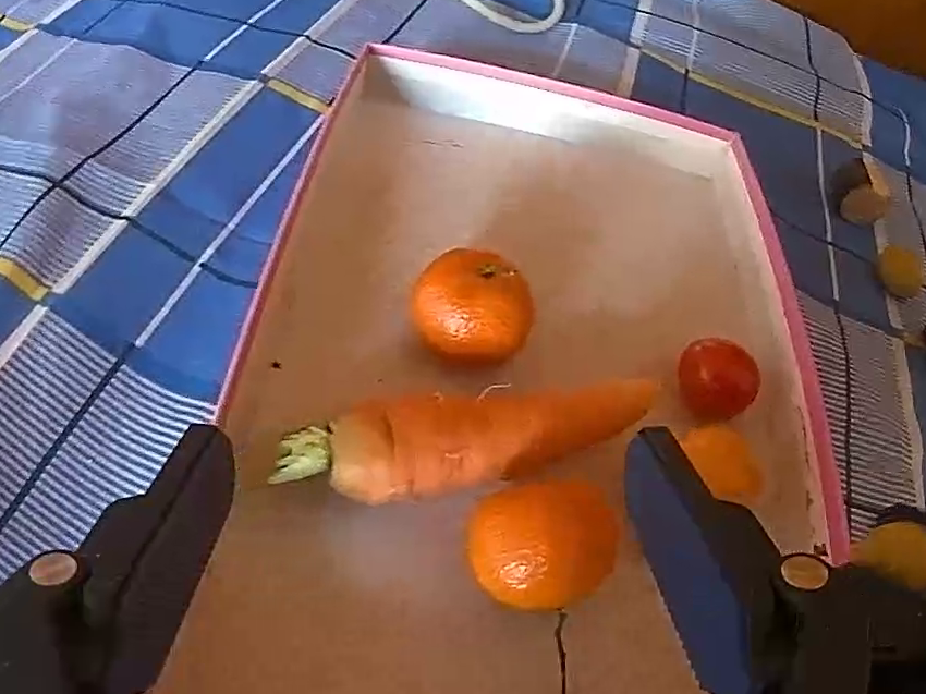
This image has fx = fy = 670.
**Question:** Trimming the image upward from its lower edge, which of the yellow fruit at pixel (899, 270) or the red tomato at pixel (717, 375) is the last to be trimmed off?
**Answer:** the yellow fruit

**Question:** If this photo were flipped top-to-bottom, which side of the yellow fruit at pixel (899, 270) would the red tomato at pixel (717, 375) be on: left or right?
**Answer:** left

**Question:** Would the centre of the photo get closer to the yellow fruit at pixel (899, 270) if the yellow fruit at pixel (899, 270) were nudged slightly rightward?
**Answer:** no

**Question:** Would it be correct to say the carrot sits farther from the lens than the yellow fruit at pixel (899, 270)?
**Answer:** no

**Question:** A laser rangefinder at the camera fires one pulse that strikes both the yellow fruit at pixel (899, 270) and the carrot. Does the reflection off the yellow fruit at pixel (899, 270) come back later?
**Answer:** yes

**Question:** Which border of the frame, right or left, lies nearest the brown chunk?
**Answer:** right

